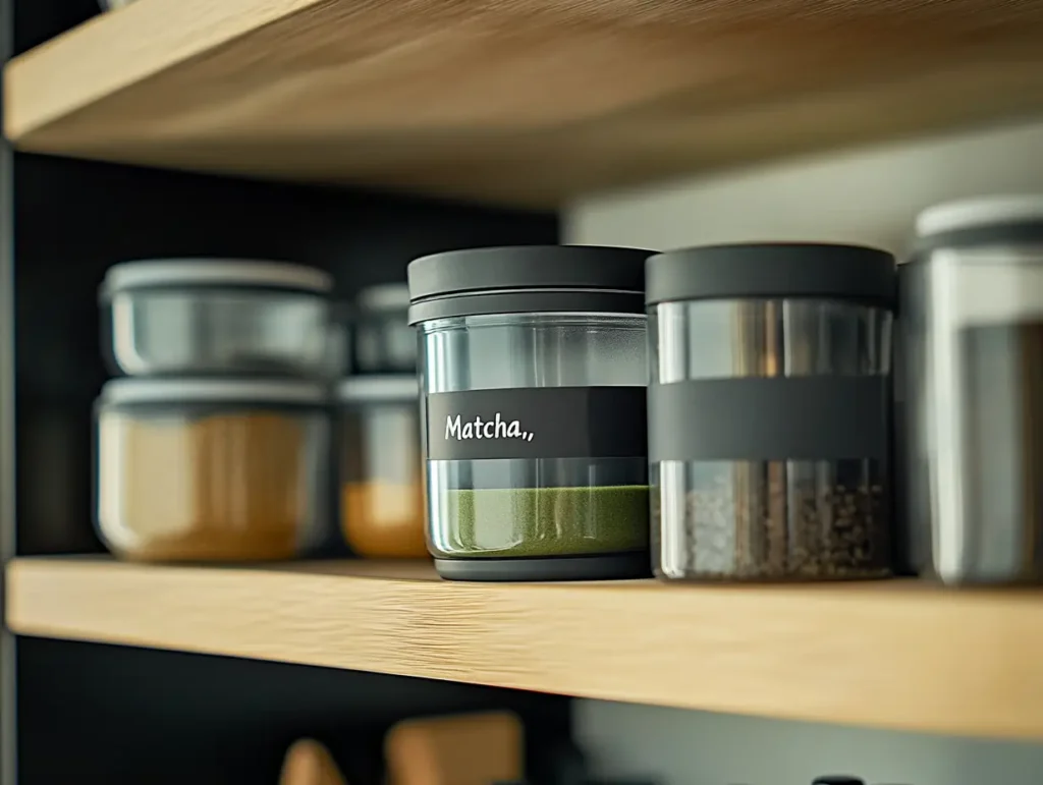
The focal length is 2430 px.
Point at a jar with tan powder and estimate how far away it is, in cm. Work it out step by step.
Pixel: (211, 468)
Edges: (98, 474), (328, 462)
Span in pixels = sqrt((328 - 98)^2 + (474 - 462)^2) = 230 px
True span ≈ 11.9 cm
Depth = focal length * true span / span in pixels = 2430 * 11.9 / 230 = 125.7 cm
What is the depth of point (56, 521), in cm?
133.9
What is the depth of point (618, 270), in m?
1.021
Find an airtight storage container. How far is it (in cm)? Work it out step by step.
Pixel: (772, 412)
Edges: (769, 578), (772, 247)
Span in pixels = sqrt((772 - 769)^2 + (578 - 247)^2) = 331 px
True span ≈ 12.6 cm
Depth = focal length * true span / span in pixels = 2430 * 12.6 / 331 = 92.5 cm
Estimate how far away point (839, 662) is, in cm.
84.5
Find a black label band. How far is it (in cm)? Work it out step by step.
Pixel: (770, 419)
Edges: (649, 422), (888, 415)
Span in pixels = sqrt((888 - 649)^2 + (422 - 415)^2) = 239 px
True span ≈ 9.1 cm
Depth = focal length * true span / span in pixels = 2430 * 9.1 / 239 = 92.5 cm
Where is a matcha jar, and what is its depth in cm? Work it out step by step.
Pixel: (534, 411)
Edges: (522, 249), (544, 577)
Span in pixels = sqrt((544 - 522)^2 + (577 - 249)^2) = 329 px
True span ≈ 13.7 cm
Depth = focal length * true span / span in pixels = 2430 * 13.7 / 329 = 101.2 cm
